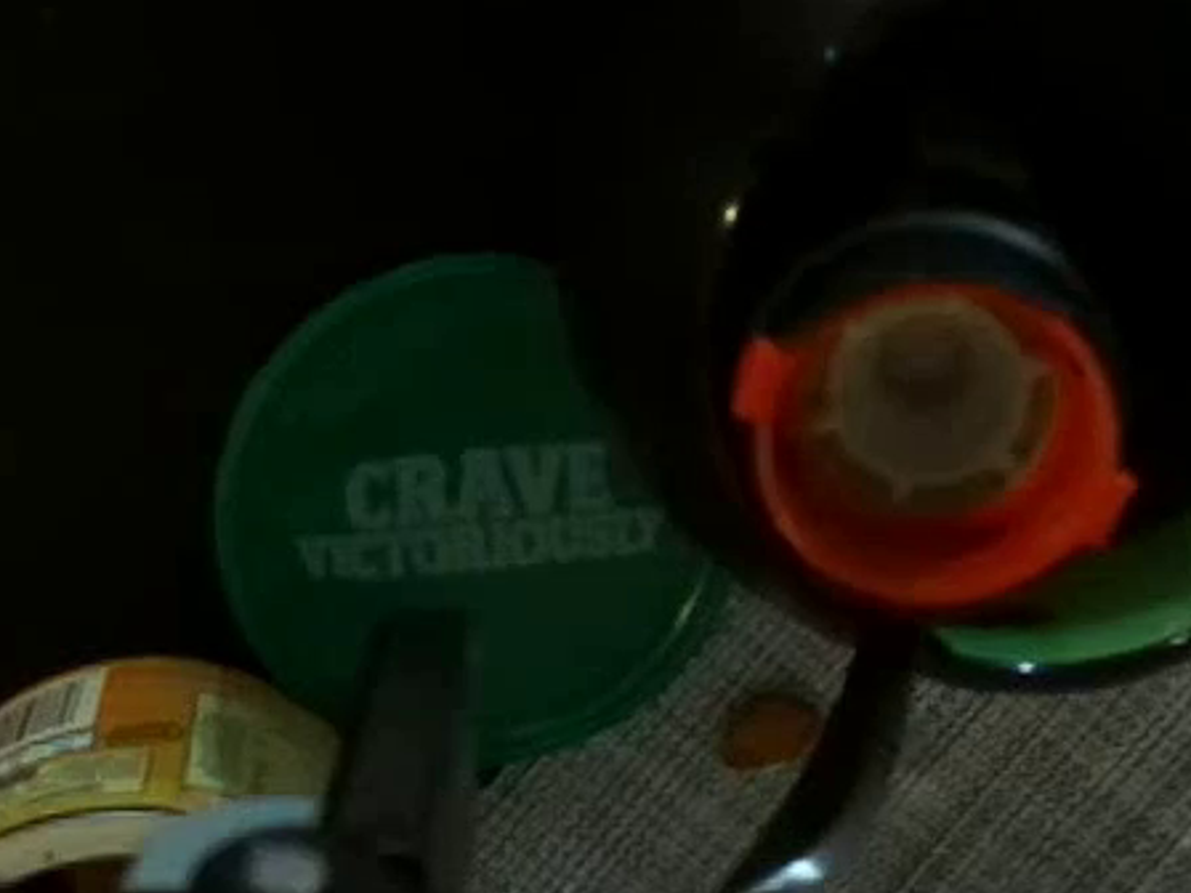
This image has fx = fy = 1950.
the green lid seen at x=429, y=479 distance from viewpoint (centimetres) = 33.4
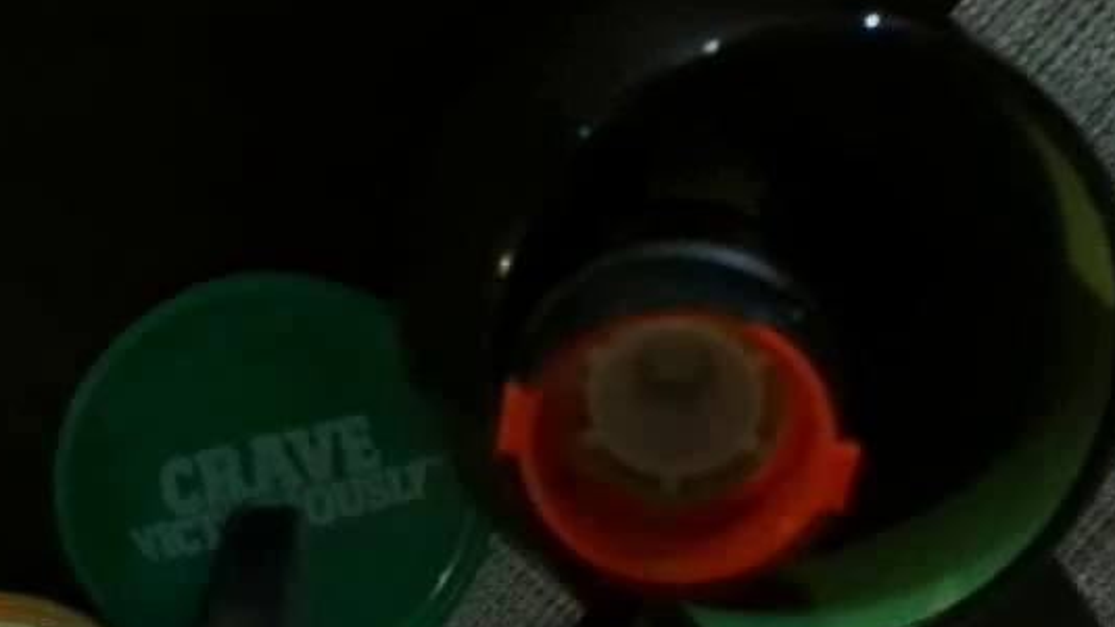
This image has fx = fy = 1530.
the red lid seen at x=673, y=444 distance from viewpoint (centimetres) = 19.7
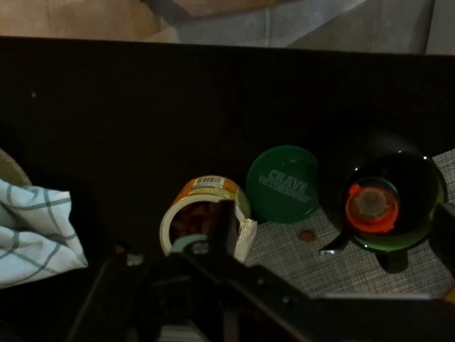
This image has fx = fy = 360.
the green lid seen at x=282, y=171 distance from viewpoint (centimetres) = 40.0
